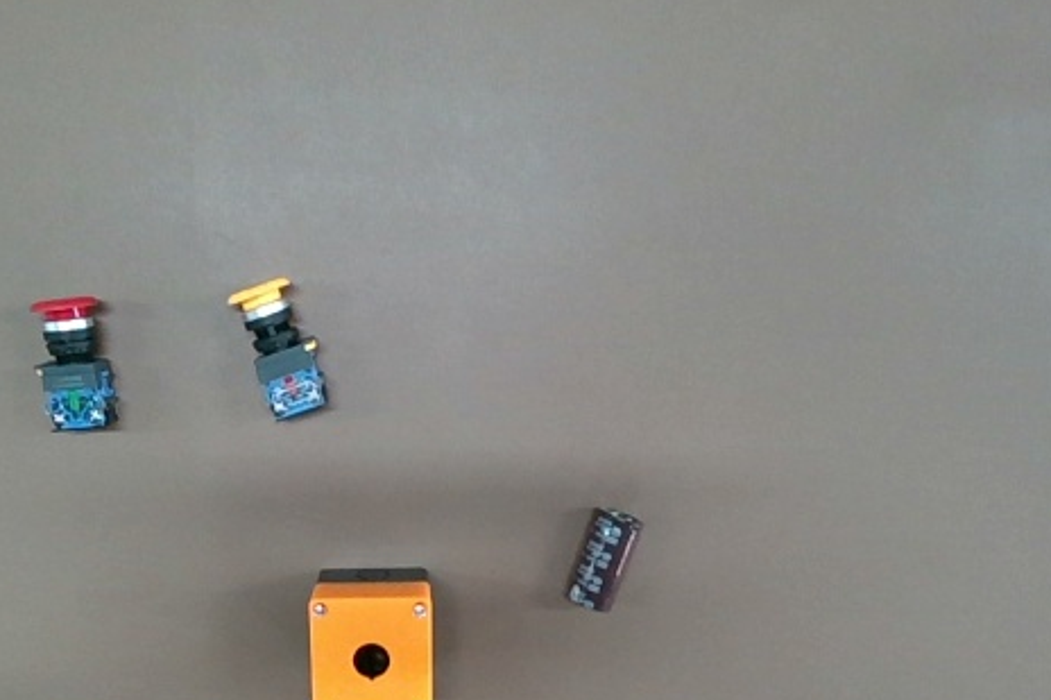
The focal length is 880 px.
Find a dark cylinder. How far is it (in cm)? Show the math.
Location: (605, 560)
Opposite edges: (584, 605), (620, 512)
Span in pixels = √((620 - 584)² + (605 - 512)²) = 100 px
True span ≈ 6.3 cm
Distance from the camera = focal length · true span / span in pixels = 880 · 6.3 / 100 = 55.4 cm
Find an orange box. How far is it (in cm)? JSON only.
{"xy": [370, 649], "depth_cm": 53.0}
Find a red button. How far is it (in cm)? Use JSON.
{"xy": [75, 365], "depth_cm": 51.8}
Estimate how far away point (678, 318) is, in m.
0.546
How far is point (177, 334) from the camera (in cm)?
54.2
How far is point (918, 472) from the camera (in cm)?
56.8
